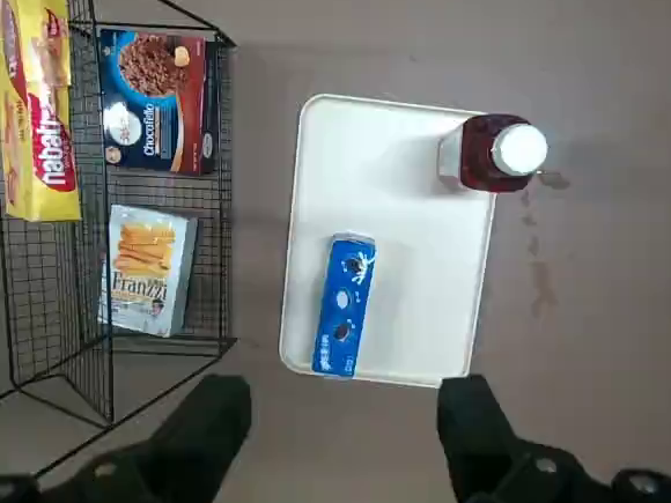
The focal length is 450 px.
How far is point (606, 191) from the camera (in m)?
0.599
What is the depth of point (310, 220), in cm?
60.4
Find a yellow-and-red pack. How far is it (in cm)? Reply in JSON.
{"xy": [35, 46], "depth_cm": 36.6}
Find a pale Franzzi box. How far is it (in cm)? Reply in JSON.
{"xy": [153, 243], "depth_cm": 56.0}
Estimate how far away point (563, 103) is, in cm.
58.2
